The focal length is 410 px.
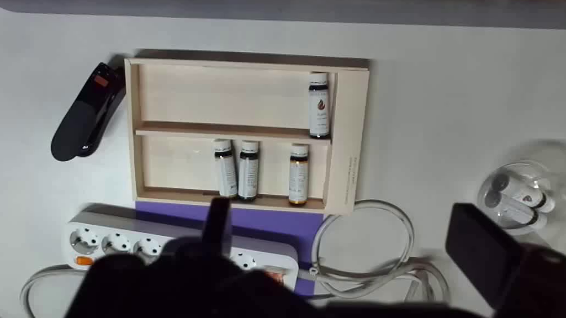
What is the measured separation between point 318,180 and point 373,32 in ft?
0.633

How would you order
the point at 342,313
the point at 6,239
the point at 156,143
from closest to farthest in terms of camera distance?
1. the point at 342,313
2. the point at 156,143
3. the point at 6,239

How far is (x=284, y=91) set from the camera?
503mm

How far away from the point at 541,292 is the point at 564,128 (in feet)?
1.741

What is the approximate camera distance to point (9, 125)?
512mm

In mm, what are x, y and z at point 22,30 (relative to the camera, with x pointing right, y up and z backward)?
(-314, 155, -480)

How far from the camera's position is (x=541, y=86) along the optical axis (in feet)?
1.687

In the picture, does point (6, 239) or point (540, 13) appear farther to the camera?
point (6, 239)

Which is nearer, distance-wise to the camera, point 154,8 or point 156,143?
point 154,8

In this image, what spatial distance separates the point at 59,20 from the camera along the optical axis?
47.8 cm

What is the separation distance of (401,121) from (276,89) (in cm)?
16.4

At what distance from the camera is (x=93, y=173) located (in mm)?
533

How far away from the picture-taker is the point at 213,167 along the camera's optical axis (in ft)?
1.731

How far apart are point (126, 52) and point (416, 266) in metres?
0.478

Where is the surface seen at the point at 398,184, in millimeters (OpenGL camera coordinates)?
(154, -34, -546)

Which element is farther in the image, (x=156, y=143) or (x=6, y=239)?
(x=6, y=239)

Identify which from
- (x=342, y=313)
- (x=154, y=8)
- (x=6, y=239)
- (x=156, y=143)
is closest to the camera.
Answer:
(x=342, y=313)

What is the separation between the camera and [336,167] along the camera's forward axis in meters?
0.511

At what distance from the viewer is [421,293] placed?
1.917 feet

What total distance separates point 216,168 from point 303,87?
0.153 meters

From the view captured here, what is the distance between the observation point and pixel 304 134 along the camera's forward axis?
512mm

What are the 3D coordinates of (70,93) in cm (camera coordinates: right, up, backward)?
(-26.7, 8.3, -50.2)

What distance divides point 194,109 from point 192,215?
0.482 feet
